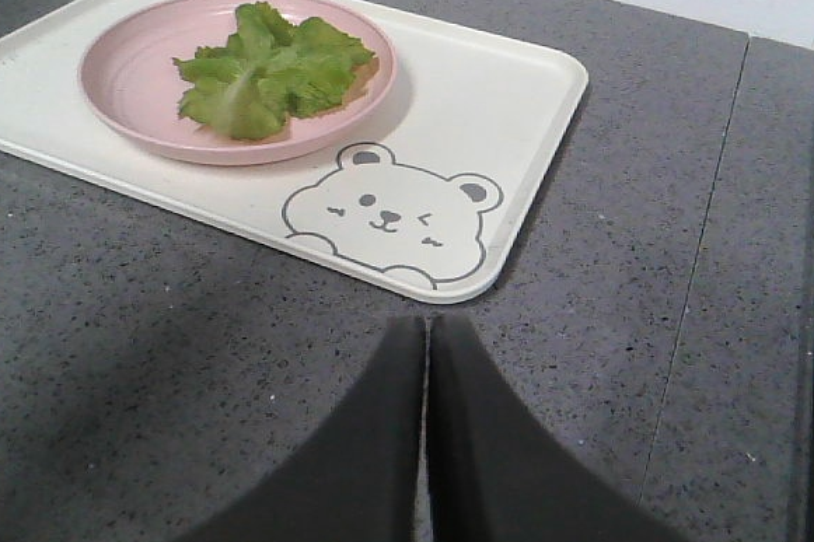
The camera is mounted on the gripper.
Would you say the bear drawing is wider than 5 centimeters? Yes.
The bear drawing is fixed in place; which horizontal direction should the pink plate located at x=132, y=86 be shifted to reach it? right
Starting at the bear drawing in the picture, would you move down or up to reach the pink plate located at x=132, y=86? up
